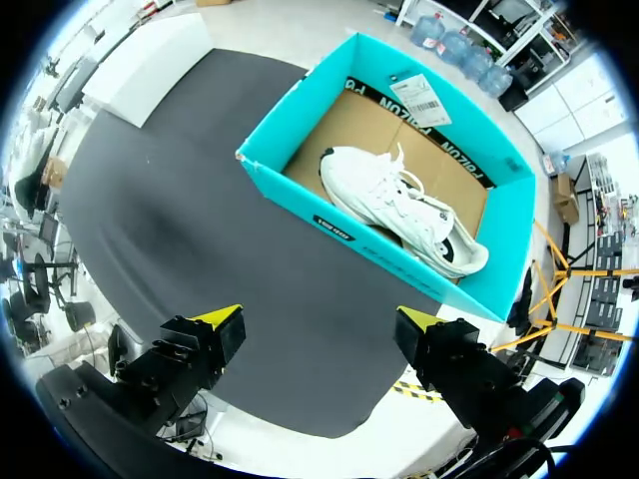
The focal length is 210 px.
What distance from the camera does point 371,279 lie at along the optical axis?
0.343m

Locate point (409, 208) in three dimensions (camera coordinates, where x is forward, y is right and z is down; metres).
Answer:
(0.246, 0.112, -0.033)

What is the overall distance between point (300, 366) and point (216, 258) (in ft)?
0.782

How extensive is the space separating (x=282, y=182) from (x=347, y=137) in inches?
8.77

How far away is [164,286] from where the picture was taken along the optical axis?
0.313 meters

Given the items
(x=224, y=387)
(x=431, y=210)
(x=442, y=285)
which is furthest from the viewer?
(x=224, y=387)

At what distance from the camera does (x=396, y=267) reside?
0.274 metres

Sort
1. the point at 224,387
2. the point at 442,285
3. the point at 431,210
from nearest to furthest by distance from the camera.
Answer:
the point at 442,285, the point at 431,210, the point at 224,387

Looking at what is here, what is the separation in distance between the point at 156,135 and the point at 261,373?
548 millimetres

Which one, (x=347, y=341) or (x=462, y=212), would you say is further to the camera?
(x=462, y=212)

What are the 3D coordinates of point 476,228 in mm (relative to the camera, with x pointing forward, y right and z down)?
(360, 333, -14)

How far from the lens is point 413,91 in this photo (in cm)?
27.6

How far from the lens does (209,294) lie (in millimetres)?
320

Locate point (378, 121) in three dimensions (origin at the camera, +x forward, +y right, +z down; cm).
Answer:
(36.0, 11.5, -22.2)

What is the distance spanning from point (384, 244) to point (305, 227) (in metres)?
0.171

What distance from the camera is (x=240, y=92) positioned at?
355 millimetres

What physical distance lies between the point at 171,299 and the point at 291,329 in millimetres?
234

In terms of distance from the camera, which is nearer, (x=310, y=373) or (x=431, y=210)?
(x=431, y=210)

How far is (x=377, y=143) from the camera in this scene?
35.6cm

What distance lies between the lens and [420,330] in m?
0.087

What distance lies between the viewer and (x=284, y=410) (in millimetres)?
310

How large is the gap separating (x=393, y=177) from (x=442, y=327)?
228mm
